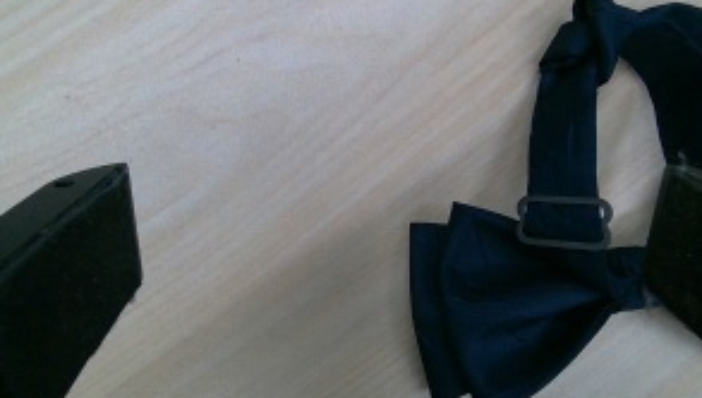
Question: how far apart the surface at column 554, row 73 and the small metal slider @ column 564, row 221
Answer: ~0.048 m

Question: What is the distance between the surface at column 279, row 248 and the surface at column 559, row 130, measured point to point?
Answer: ~0.085 m

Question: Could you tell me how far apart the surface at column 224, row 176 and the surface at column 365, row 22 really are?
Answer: ~0.063 m

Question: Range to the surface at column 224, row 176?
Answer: ~0.154 m

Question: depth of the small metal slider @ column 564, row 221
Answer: ~0.133 m

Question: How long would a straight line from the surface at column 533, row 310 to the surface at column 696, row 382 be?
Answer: ~0.057 m

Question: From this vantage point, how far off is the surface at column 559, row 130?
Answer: ~0.140 m

